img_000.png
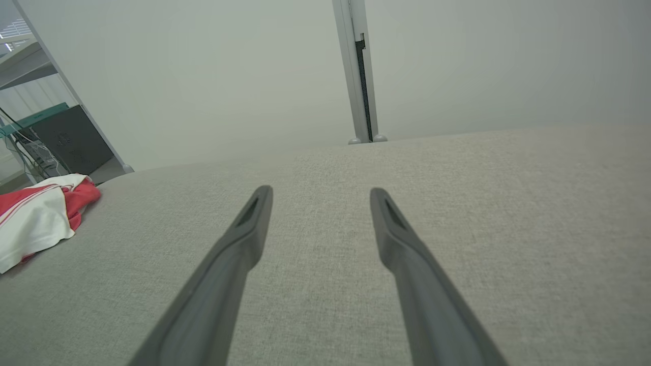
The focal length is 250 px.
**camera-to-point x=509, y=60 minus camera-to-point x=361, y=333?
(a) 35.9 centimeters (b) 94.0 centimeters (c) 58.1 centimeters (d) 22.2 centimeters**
a

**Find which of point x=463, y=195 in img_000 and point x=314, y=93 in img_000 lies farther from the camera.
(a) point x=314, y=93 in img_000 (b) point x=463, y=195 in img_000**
a

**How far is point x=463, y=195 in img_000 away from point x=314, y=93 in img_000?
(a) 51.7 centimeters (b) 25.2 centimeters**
a

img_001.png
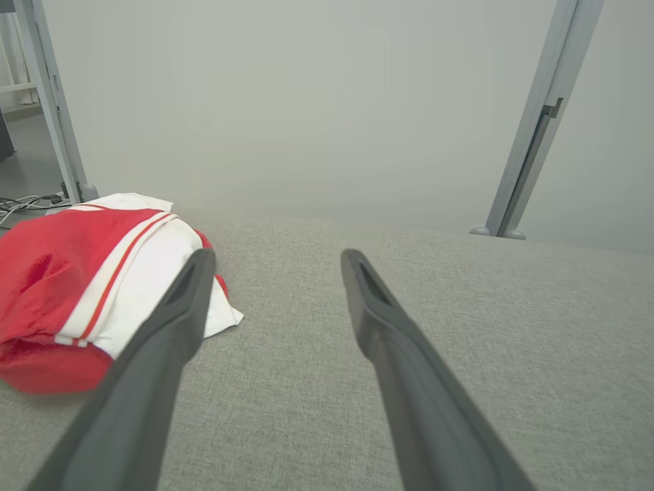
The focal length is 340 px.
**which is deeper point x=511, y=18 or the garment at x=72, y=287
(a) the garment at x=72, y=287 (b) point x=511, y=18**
b

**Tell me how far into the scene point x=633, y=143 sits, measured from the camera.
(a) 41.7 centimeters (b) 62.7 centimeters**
b

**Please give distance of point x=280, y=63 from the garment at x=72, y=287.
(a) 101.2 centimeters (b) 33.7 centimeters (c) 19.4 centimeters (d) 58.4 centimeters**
d

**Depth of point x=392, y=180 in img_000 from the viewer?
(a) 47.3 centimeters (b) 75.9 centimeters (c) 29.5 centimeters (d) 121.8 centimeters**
c

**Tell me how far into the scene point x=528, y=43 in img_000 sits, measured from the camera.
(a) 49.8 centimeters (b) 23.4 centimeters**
a

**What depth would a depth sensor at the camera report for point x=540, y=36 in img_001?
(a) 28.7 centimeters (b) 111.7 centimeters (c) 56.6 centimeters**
c

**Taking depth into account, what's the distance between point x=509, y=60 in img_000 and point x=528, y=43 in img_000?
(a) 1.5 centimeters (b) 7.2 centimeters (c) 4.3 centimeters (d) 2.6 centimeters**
c

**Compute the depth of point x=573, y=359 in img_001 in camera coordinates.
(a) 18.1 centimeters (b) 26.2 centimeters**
b

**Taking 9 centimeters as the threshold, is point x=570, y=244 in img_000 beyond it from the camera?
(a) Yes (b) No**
a

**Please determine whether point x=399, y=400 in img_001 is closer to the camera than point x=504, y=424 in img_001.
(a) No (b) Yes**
b

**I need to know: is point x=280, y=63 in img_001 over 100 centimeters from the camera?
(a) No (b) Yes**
a

